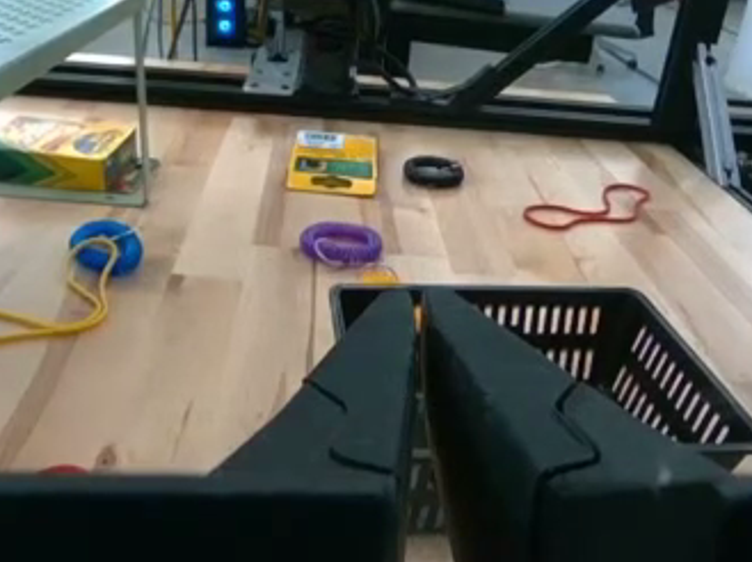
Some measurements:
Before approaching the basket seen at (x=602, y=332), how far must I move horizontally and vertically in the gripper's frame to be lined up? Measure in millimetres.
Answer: 115 mm to the right, 140 mm down
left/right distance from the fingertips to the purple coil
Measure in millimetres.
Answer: 18 mm to the left
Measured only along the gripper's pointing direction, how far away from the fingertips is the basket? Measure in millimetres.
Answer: about 229 mm
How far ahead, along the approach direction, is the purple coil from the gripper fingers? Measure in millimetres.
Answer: about 359 mm
